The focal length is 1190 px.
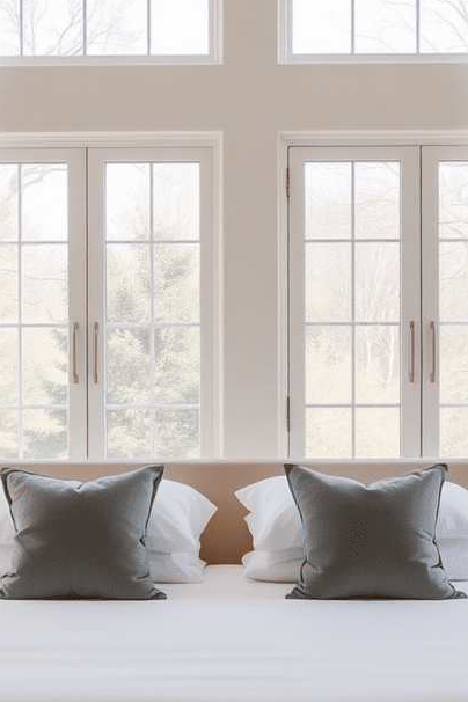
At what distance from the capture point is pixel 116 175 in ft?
15.5

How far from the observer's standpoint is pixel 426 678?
2.65 metres

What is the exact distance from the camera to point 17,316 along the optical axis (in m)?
4.72

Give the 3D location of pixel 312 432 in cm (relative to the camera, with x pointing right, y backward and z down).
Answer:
(31, -468, 32)

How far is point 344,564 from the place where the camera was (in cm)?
353

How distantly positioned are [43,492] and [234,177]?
160cm

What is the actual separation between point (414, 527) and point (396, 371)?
3.99 feet

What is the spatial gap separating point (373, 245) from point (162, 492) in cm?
140

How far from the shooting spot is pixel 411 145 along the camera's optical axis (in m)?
4.69

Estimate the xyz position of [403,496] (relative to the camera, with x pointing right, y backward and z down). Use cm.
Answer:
(51, -362, 44)

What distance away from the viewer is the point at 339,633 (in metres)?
3.09

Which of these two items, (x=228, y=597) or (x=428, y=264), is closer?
(x=228, y=597)

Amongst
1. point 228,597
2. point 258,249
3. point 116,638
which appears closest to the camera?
point 116,638

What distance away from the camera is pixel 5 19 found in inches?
188

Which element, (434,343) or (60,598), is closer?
(60,598)

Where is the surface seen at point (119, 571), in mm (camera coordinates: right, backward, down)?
(-340, -3533, 656)

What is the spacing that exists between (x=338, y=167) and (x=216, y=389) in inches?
39.6

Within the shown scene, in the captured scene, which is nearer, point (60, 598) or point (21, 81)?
point (60, 598)

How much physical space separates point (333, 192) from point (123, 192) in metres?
0.83

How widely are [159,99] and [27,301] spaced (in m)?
0.96

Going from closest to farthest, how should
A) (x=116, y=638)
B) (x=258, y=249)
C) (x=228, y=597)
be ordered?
1. (x=116, y=638)
2. (x=228, y=597)
3. (x=258, y=249)

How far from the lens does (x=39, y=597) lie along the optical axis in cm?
353

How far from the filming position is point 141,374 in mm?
4707
